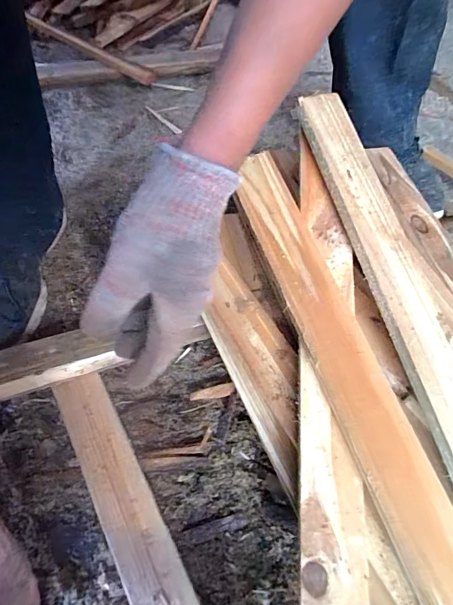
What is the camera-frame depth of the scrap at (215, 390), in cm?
43.8
